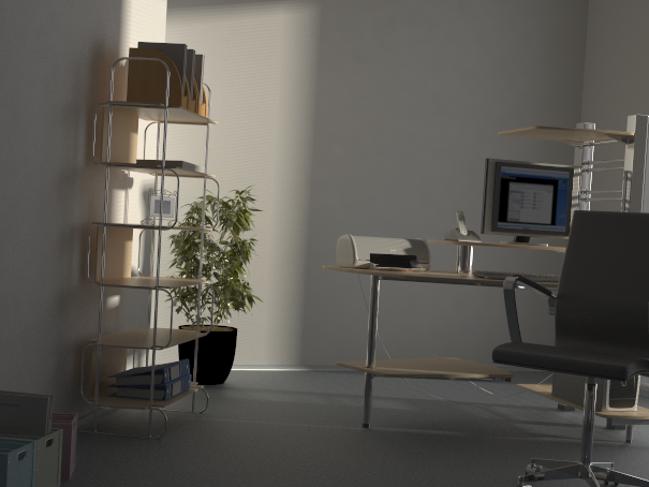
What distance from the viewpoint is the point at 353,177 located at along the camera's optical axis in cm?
615

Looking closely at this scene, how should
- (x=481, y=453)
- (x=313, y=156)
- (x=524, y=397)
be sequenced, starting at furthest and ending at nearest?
1. (x=313, y=156)
2. (x=524, y=397)
3. (x=481, y=453)

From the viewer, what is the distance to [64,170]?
3923 mm

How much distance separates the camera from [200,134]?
5.86 meters

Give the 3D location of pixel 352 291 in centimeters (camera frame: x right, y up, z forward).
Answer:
(18, -31, 618)

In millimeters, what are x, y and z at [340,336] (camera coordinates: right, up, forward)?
(106, -603, 6165)

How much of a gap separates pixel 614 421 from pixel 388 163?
2.52 m

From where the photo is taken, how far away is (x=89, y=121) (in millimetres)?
4132

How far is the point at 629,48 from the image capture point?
20.1ft

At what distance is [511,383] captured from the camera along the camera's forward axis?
5.96 m

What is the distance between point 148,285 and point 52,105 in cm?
81

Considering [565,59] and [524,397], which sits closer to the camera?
[524,397]

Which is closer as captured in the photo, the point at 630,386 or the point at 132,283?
the point at 132,283

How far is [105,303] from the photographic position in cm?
441

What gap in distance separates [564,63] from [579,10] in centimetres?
39

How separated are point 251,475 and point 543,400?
2450 mm

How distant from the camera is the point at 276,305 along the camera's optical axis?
603cm

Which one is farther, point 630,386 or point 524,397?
point 524,397

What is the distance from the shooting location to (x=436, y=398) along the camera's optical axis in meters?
5.28

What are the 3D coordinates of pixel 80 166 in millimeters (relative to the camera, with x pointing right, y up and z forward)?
(-1016, 320, 4070)

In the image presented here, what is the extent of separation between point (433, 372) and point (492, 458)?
1.86ft

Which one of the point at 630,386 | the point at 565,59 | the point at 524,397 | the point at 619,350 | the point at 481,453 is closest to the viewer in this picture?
the point at 619,350

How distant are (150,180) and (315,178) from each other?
4.74ft
